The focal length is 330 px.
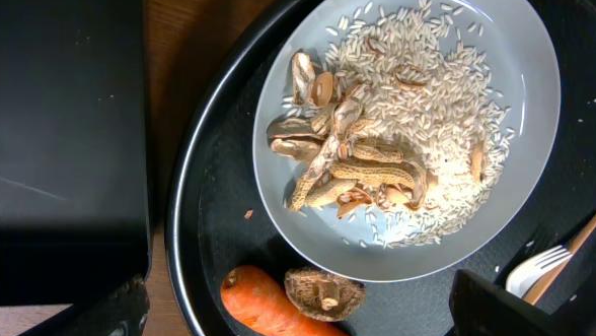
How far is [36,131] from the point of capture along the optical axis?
179mm

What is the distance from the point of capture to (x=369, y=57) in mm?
181

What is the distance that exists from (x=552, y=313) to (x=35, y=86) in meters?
0.414

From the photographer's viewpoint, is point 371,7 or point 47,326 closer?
point 47,326

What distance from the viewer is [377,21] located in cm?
17.9

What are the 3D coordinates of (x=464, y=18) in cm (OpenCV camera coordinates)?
(9.5, -8.5, 18.6)

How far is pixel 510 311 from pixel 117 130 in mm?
193

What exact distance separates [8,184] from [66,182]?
0.097 feet

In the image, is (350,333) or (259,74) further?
(350,333)

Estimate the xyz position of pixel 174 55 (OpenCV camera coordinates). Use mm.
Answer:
(-66, -60, 178)

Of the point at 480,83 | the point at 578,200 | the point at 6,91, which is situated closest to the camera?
the point at 6,91

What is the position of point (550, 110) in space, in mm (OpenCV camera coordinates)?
(156, -36, 199)

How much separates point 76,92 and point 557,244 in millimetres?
351

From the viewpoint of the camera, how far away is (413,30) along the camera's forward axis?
0.598ft

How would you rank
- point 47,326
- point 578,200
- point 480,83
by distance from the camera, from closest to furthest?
point 47,326, point 480,83, point 578,200

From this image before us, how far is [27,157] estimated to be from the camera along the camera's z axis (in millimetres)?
182

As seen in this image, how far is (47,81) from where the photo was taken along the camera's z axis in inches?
6.78

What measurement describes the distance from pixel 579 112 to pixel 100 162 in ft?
1.019

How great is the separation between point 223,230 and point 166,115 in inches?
3.10

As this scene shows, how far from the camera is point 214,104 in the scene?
0.564 ft

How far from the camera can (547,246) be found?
0.841ft

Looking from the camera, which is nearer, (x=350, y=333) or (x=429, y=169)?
(x=429, y=169)

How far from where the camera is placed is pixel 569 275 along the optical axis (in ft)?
0.886
